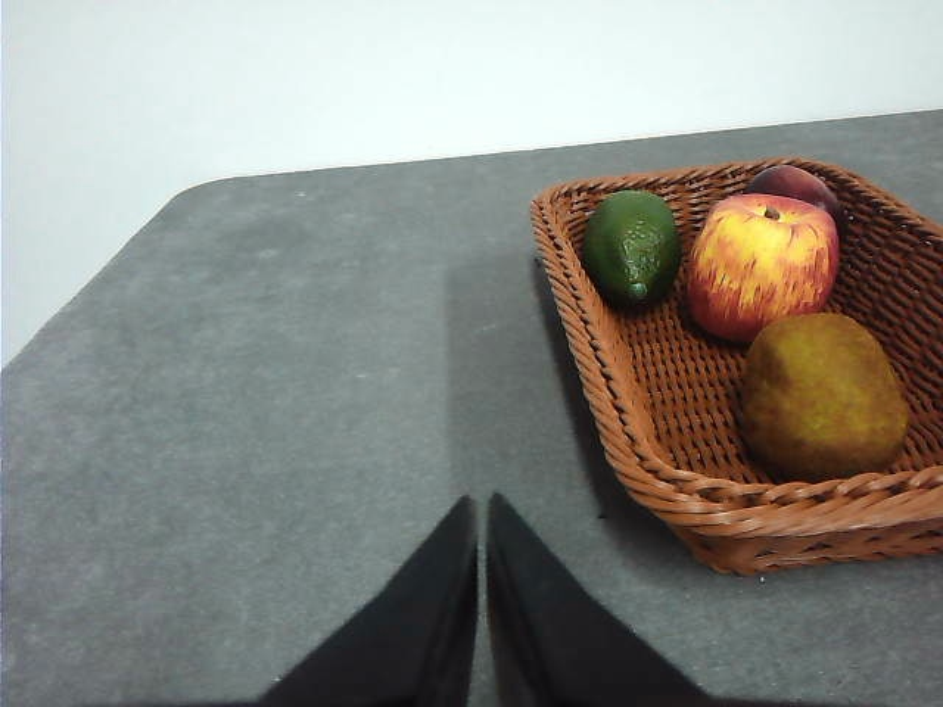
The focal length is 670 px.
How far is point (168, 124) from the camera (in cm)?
66.7
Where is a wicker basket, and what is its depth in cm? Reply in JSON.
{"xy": [693, 486], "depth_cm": 20.1}
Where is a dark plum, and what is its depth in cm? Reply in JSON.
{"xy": [796, 183], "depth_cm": 36.9}
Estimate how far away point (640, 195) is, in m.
0.39
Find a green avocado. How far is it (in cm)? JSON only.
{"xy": [634, 245], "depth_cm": 36.0}
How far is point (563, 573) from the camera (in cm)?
9.2
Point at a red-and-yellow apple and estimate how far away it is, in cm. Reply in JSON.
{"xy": [762, 264], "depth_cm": 30.9}
